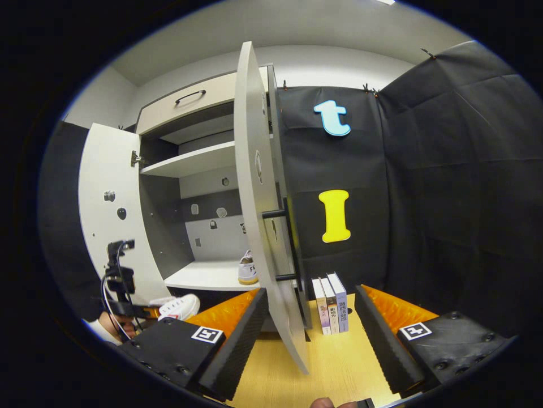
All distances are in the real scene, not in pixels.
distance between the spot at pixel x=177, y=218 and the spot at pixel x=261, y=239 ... 69.7 centimeters
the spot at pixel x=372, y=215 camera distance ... 94.5 centimeters
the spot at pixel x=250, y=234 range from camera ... 19.3 centimeters
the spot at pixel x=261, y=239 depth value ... 19.3 centimeters
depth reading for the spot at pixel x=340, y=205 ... 95.2 centimeters
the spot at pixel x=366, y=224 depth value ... 94.8 centimeters
